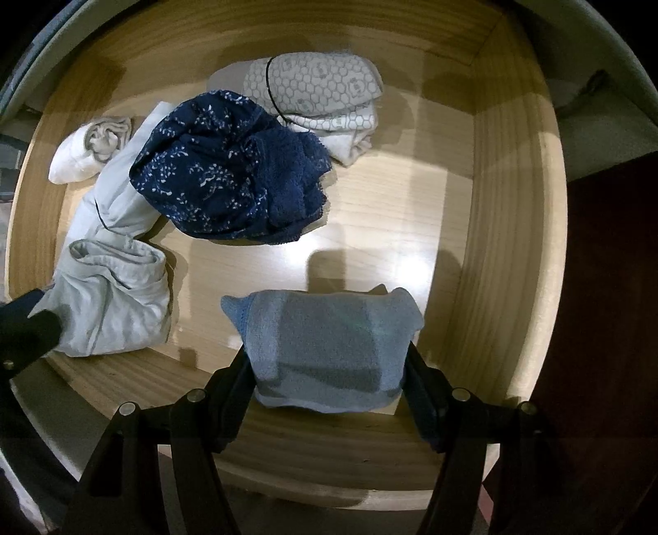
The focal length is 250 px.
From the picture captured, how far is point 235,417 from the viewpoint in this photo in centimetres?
7.6

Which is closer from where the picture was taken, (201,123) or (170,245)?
(201,123)

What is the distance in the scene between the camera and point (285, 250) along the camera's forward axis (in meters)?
0.142

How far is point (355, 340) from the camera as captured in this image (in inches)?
3.81

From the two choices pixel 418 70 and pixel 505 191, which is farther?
pixel 418 70

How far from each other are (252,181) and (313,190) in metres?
0.032

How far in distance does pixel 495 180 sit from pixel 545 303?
0.236ft

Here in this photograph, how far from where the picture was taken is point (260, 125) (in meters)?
0.098

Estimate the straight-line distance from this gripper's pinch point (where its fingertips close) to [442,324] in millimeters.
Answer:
68

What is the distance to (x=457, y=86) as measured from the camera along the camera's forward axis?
4.99 inches

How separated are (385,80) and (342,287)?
144 millimetres

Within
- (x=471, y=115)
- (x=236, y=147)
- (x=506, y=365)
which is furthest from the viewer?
(x=471, y=115)

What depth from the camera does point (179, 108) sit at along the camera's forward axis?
0.076 m

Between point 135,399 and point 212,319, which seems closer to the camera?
point 135,399

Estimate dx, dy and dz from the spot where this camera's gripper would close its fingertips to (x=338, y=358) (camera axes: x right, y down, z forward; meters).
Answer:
(0.003, -0.006, -0.035)

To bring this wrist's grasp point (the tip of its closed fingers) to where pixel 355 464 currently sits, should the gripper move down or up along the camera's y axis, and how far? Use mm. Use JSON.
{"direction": "down", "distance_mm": 47}

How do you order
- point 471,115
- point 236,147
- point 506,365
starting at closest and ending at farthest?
point 506,365, point 236,147, point 471,115

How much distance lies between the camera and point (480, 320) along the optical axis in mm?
104

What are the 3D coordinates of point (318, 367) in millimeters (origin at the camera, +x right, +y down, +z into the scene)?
(-3, 34, 94)

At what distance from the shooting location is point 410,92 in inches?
5.13

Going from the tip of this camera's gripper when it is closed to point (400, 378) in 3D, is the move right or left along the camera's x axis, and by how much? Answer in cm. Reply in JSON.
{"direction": "right", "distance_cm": 2.8}

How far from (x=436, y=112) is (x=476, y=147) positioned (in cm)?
3.5

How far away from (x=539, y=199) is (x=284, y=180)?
4.41 inches

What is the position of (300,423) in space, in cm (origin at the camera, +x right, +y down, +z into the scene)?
(-1.4, 7.8, 12.2)

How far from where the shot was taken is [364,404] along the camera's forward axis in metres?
0.094

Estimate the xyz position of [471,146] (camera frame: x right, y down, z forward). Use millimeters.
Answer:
(94, -86, 130)

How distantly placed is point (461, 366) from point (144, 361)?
0.199 metres
